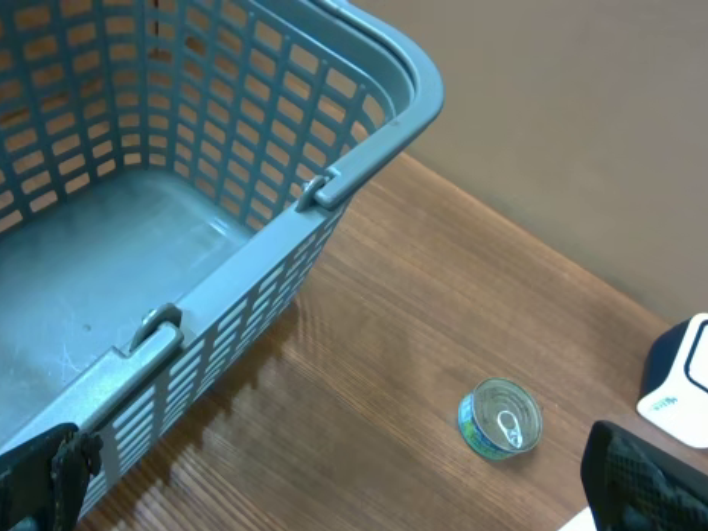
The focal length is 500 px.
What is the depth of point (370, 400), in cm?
48.5
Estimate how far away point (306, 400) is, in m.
0.467
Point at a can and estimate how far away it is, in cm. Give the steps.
Position in the image: (500, 419)
Opposite edges: (472, 392), (529, 449)
Size in the image = √((529 - 472)² + (449 - 392)²) = 81 px
True size ≈ 7.3 cm
Distance = focal length × true size / size in the image = 500 × 7.3 / 81 = 45.1 cm
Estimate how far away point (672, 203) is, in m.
0.591
